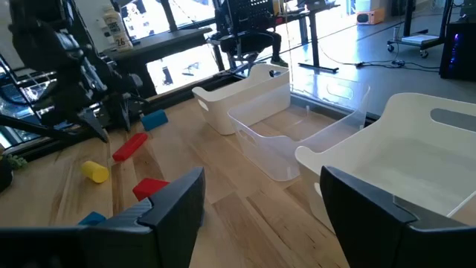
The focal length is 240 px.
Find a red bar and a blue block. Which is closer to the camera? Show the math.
Red bar: at (136, 141), depth ≈ 54.4 cm
Blue block: at (154, 119), depth ≈ 61.9 cm
Compare the depths: 54.4 < 61.9
Answer: red bar
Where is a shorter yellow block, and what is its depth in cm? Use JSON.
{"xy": [94, 171], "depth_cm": 44.3}
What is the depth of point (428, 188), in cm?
27.3
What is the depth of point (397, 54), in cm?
319.5
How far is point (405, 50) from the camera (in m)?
3.287
